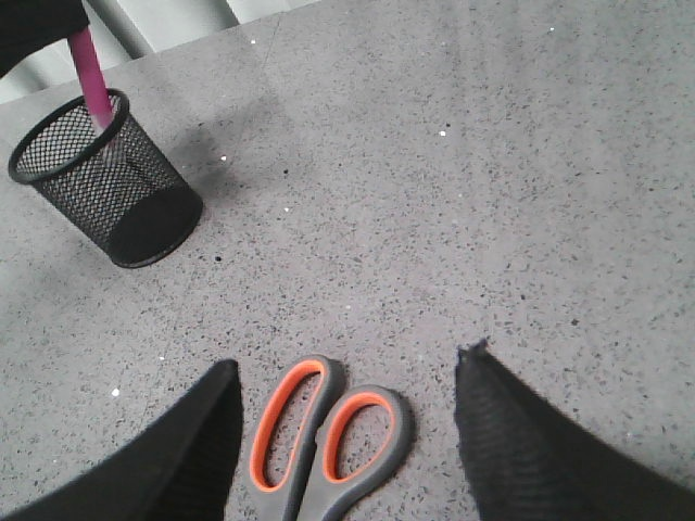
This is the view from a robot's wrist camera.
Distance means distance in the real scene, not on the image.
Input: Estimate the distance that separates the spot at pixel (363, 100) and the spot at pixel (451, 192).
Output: 13.8 centimeters
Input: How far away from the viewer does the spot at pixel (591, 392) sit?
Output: 22.5 centimeters
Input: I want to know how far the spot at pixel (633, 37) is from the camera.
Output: 35.3 centimeters
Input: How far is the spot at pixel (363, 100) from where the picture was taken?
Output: 42.3 centimeters
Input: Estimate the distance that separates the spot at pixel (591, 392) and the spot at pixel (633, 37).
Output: 25.2 centimeters
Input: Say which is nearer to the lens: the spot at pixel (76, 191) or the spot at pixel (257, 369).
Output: the spot at pixel (257, 369)
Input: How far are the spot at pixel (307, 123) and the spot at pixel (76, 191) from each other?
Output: 17.8 centimeters
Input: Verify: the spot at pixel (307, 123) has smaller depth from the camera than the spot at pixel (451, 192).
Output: no
